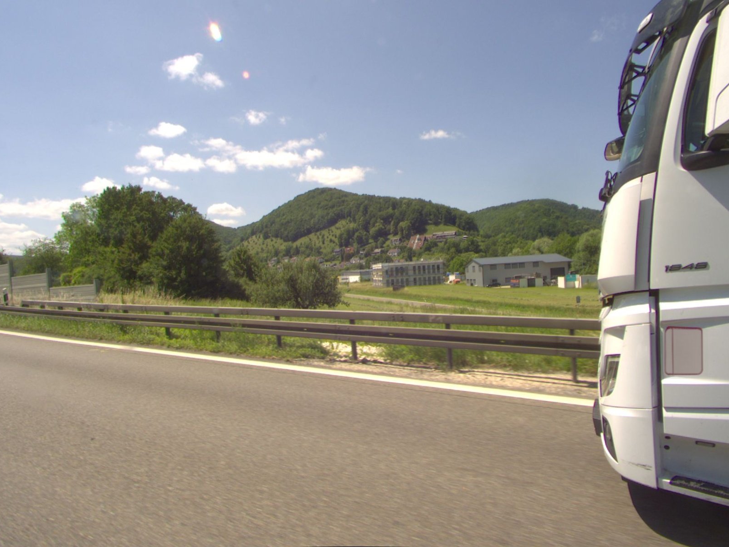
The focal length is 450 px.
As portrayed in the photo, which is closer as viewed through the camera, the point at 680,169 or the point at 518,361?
the point at 680,169

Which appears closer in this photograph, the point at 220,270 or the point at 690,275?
the point at 690,275

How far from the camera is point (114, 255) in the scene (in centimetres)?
5777

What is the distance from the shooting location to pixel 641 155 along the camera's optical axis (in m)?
4.70

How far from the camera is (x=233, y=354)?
9568 millimetres

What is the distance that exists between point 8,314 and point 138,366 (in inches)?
486

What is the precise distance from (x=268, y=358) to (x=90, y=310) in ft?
28.2

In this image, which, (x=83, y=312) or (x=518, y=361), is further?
(x=83, y=312)

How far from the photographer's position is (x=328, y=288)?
4888cm

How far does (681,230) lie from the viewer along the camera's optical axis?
8.89 feet

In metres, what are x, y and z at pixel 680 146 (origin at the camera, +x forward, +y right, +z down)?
(2.73, 1.88, -0.73)

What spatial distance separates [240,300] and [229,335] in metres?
40.7

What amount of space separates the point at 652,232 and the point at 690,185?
32cm

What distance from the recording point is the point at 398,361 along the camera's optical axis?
8.86 meters

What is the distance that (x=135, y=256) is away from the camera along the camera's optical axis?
179 feet

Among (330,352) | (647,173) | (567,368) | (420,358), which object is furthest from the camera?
(330,352)

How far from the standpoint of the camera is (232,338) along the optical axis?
10958 mm

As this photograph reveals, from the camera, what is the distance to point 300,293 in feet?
165

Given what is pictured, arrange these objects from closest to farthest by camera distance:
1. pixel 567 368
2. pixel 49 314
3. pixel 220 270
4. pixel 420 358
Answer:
1. pixel 567 368
2. pixel 420 358
3. pixel 49 314
4. pixel 220 270

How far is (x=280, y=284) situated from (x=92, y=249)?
33479 millimetres

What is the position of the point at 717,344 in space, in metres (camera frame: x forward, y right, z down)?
(2.56, 1.98, 0.39)

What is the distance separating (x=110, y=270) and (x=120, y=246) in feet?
10.9

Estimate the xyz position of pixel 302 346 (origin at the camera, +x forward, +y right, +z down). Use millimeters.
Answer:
(9768, -1372, 1550)
